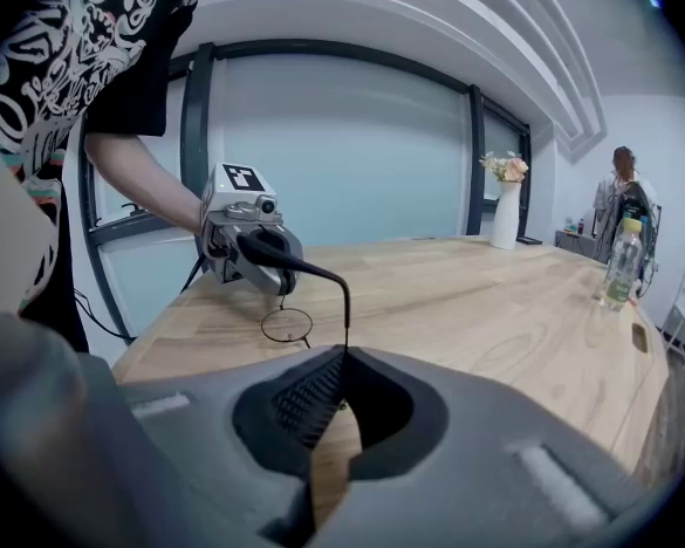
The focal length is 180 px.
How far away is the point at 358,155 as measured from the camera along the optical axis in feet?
2.790

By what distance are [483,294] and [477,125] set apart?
1.427m

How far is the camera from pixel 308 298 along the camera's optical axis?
27.2cm

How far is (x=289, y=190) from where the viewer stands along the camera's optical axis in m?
0.842

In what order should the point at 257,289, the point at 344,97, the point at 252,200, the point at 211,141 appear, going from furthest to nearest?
1. the point at 344,97
2. the point at 211,141
3. the point at 257,289
4. the point at 252,200

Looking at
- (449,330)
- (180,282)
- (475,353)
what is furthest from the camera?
(180,282)

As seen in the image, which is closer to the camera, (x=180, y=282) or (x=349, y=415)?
(x=349, y=415)

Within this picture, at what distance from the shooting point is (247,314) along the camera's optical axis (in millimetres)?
228

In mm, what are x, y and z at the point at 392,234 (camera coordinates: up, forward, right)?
(247, 1078, 320)

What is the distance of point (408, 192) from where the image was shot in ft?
3.274

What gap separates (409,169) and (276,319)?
3.685 ft

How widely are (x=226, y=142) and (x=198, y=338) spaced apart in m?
0.988

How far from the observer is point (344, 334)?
19.5 centimetres

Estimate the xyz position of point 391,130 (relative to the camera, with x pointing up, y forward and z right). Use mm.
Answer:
(838, 830, 292)

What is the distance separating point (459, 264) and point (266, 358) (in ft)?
1.457

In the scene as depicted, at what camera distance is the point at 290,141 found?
746 millimetres

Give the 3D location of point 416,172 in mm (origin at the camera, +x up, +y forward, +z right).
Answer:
(633, 962, 468)

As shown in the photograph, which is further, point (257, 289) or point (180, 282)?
point (180, 282)

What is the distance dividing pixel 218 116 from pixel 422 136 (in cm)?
119.4

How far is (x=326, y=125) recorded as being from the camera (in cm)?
75.2

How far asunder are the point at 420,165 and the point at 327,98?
0.688 metres

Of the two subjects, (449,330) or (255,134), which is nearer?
(449,330)

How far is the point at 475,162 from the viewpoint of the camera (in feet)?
3.133
